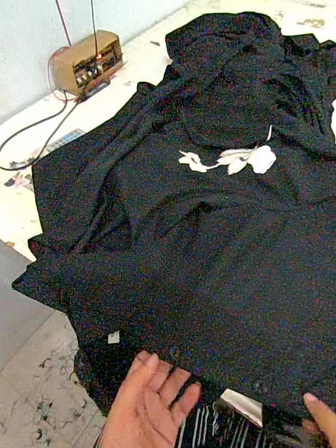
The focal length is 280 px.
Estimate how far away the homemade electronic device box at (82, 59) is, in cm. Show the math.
Edges: (52, 80), (120, 45)
Physical size ~ 19.4 cm
Apparent size = sqrt((120 - 52)**2 + (80 - 45)**2) = 76 px
Depth = focal length * physical size / apparent size = 280 * 19.4 / 76 = 71.5 cm
